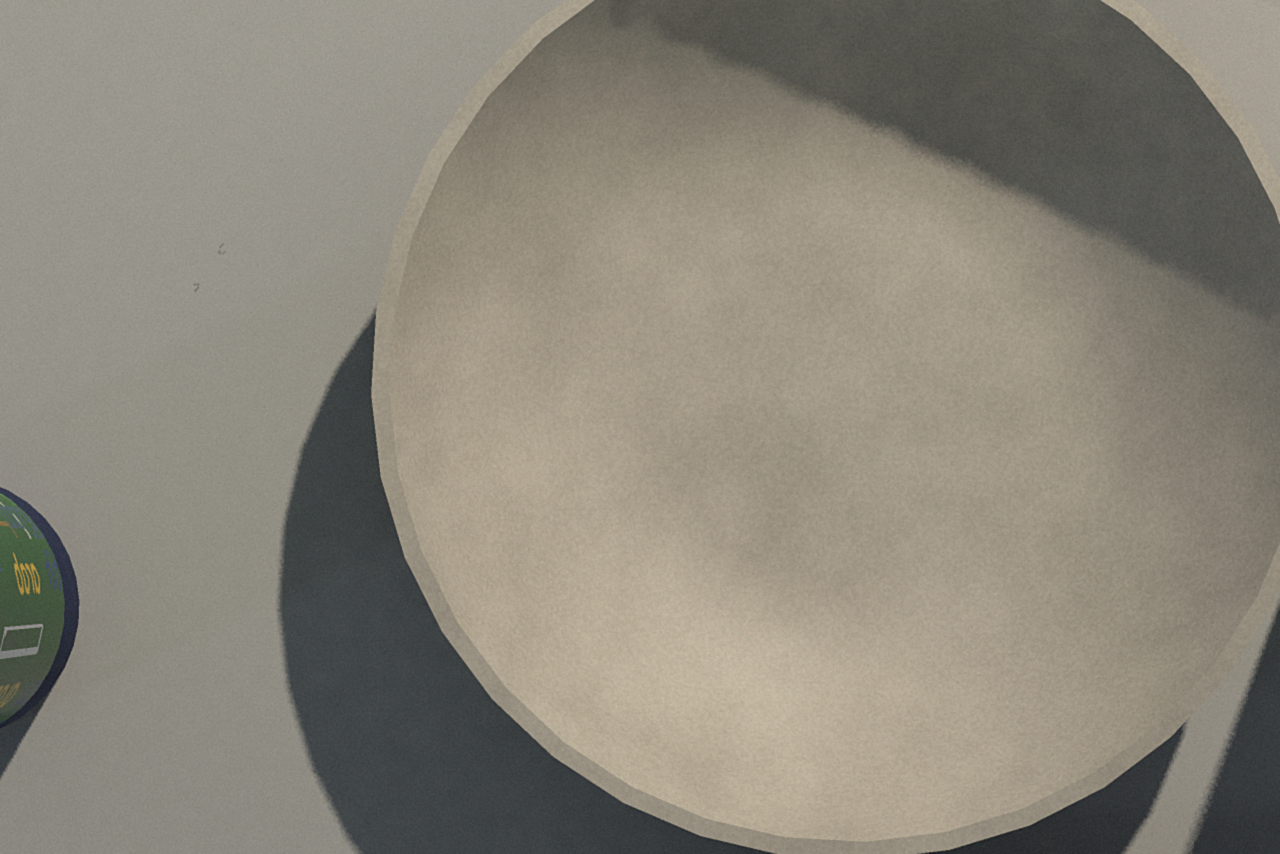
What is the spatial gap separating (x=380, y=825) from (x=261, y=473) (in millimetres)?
66

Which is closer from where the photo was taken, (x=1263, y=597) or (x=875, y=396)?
(x=1263, y=597)

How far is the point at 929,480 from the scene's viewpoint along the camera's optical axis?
21.89 inches

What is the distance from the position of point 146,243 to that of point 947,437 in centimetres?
14.8

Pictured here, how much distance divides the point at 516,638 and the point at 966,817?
0.082 metres

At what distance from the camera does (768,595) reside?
555 millimetres

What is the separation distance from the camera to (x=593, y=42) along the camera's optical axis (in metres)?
0.534

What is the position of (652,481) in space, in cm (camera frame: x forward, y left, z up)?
(55.6, -0.2, -1.0)

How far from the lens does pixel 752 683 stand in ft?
1.797

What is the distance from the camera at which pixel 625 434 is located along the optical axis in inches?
21.90

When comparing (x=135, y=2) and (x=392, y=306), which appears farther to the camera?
(x=135, y=2)

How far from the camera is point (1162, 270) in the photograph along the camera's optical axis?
1.793 ft

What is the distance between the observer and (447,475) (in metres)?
0.534

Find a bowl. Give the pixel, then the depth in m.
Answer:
(840, 405), 0.557 m

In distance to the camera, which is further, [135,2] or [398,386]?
[135,2]

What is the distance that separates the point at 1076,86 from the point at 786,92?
51 mm

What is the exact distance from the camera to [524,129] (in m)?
0.537

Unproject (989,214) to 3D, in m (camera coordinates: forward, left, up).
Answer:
(0.558, -0.062, 0.038)
